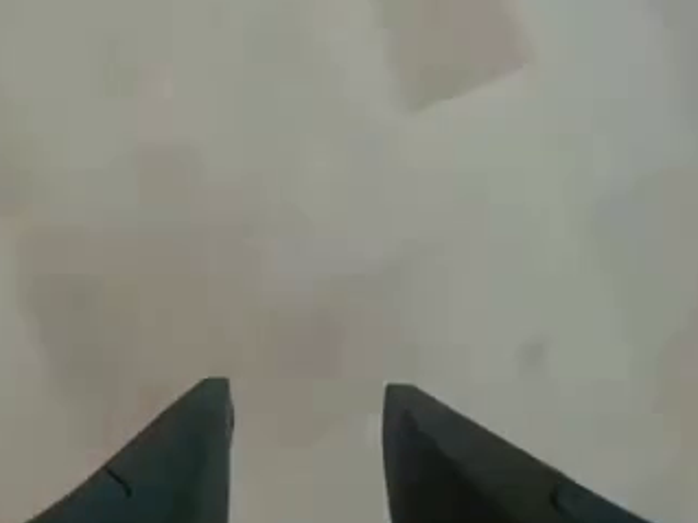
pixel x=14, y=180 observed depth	22.0 cm
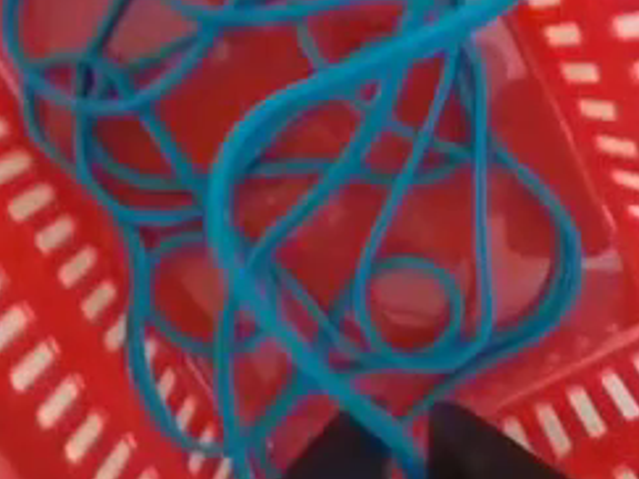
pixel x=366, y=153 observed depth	15.6 cm
